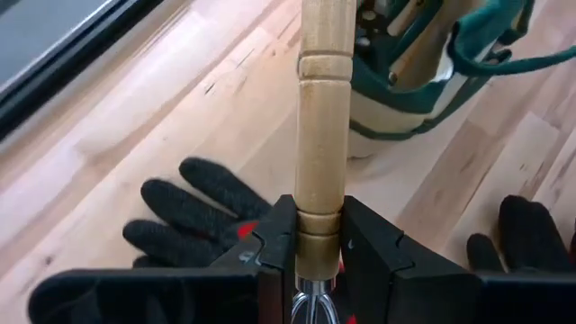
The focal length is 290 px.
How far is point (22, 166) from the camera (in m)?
0.260
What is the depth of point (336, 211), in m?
0.098
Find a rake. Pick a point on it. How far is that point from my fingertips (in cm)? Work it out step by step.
Where the fingertips would meet: at (317, 215), depth ~ 11.0 cm
Rake: at (323, 145), depth ~ 9.4 cm
Ahead = object depth - fingertip depth = 9.4 - 11.0 = -1.6 cm
Right of the fingertips ~ 0.1 cm
Down from the fingertips ~ -2.5 cm
Total distance = sqrt(ahead**2 + right**2 + down**2) = sqrt((-1.6)**2 + 0.1**2 + (-2.5)**2) = 3.0 cm
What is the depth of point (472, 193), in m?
0.271
